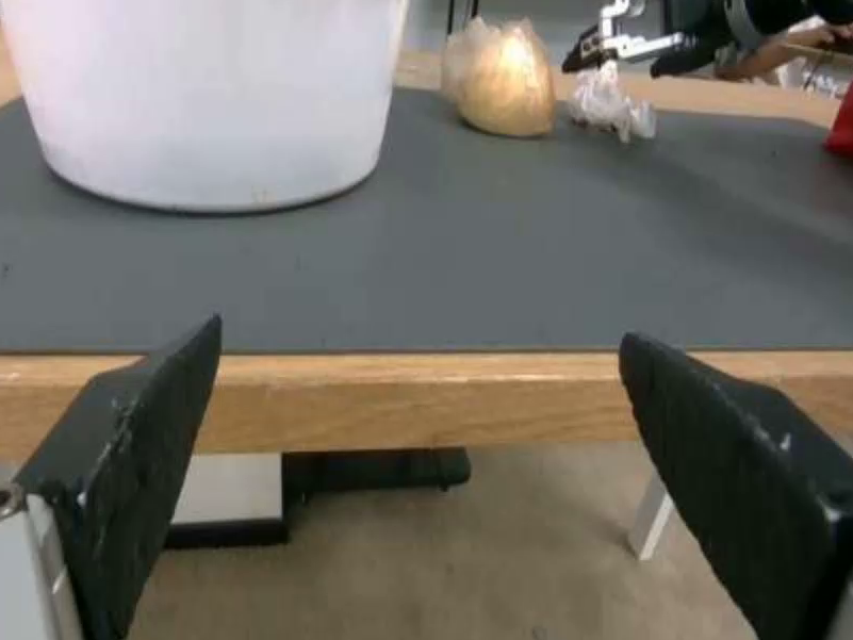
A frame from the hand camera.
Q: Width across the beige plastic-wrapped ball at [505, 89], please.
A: about 75 mm
